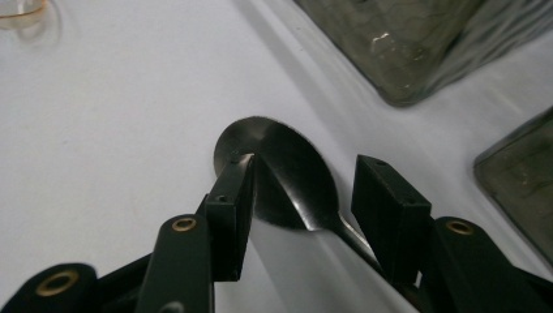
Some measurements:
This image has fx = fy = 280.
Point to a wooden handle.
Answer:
I can't spot any wooden handle.
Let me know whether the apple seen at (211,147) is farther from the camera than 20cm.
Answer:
This image doesn't seem to have an apple in it.
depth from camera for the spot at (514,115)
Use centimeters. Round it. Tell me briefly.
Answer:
Looks like 12cm.
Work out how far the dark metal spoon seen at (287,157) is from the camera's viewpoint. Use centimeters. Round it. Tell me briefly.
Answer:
10cm, roughly.
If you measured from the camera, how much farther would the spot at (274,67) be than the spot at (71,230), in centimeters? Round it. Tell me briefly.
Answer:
Roughly 3cm farther from the camera.
